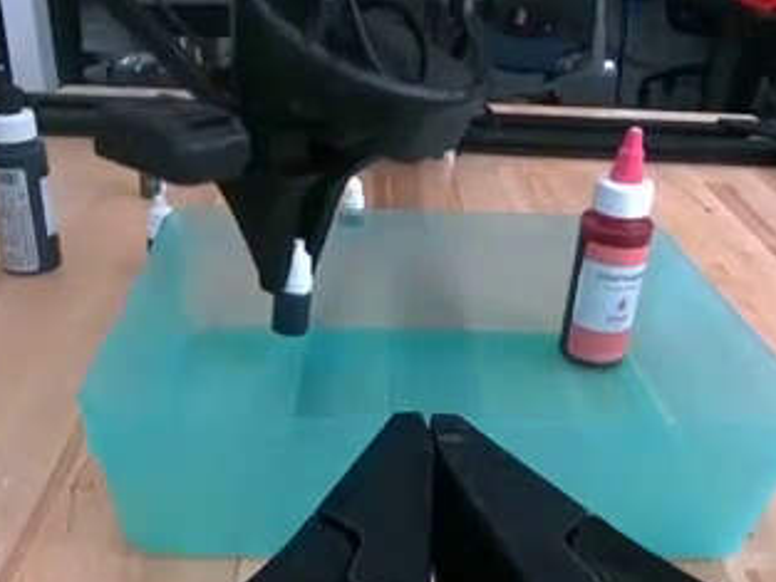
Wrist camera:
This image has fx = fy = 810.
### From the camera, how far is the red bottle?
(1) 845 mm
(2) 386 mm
2

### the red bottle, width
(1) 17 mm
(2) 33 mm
2

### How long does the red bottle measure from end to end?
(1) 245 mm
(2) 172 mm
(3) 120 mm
3

